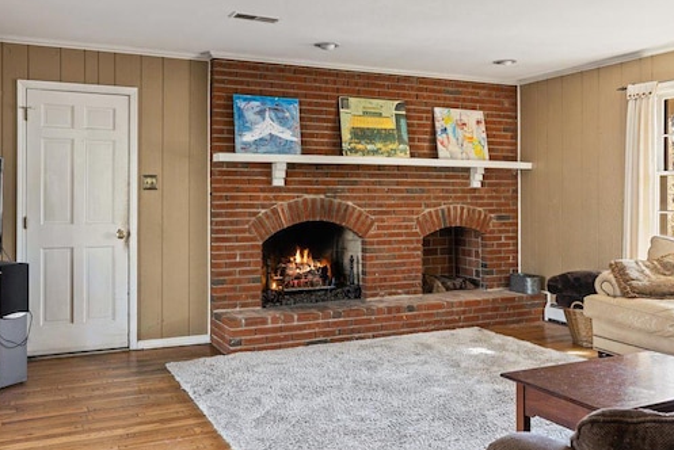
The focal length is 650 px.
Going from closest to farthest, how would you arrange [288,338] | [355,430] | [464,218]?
[355,430], [288,338], [464,218]

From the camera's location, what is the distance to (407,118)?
605 cm

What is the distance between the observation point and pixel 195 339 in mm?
5416

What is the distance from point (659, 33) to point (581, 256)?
2.10 meters

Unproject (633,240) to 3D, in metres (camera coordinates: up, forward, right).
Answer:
(-0.13, 5.18, 2.40)

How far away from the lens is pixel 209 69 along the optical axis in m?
5.38

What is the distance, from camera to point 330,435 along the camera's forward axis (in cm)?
316

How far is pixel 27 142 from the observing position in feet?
15.9

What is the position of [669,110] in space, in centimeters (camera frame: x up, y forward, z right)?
(92, 513, 267)

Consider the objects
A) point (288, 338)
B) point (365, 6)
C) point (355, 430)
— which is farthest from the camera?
point (288, 338)

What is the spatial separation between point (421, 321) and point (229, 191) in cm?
199

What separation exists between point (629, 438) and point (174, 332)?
4661mm

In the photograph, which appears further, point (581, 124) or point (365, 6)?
point (581, 124)

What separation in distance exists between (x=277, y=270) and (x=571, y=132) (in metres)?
2.99

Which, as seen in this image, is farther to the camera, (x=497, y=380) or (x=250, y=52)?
(x=250, y=52)

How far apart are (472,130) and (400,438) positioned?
12.8 ft

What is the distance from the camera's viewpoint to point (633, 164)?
5.17 metres

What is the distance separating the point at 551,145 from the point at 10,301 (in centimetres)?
474

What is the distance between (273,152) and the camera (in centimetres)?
545

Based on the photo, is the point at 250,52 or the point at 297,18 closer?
the point at 297,18

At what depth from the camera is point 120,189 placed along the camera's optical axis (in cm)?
513

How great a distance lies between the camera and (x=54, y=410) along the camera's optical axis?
371 centimetres

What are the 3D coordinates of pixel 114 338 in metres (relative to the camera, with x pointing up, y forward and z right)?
(-0.89, 5.16, -1.75)
